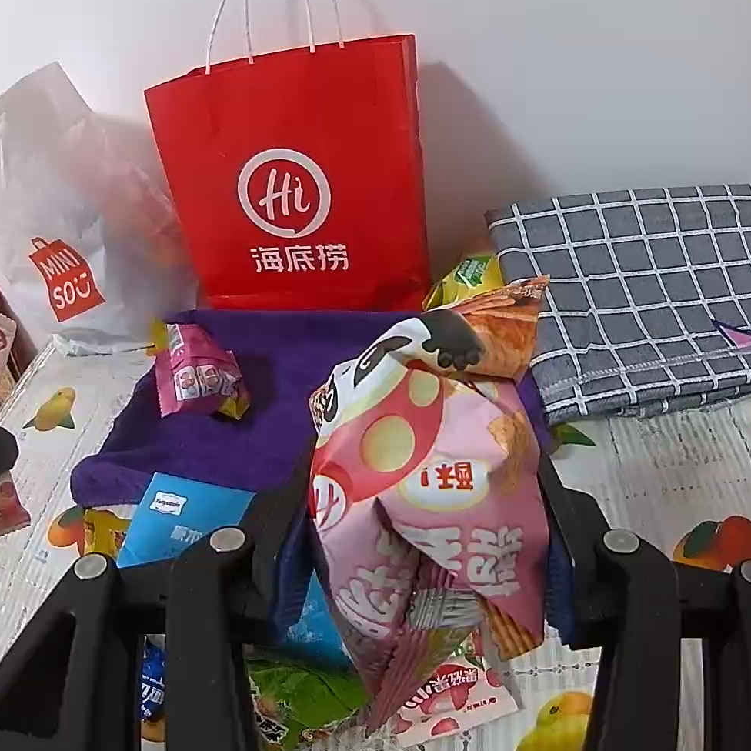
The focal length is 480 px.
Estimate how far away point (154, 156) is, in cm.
47.2
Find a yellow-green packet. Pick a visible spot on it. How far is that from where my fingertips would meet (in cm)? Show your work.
Where the fingertips would meet: at (428, 460), depth ≈ 12.9 cm
Yellow-green packet: at (469, 276), depth ≈ 44.9 cm
Forward = object depth - fingertip depth = 44.9 - 12.9 = 32.0 cm
Right of the fingertips ≈ 4.2 cm
Down from the fingertips ≈ -8.7 cm
Distance = √(forward² + right² + down²) = √(32.0² + 4.2² + (-8.7)²) = 33.4 cm
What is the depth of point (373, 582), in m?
0.076
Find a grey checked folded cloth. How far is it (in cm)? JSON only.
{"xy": [654, 284], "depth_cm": 42.2}
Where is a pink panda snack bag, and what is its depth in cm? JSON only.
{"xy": [438, 484], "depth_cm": 7.8}
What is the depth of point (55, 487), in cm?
32.1
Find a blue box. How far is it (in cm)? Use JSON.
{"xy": [185, 519], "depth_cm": 24.5}
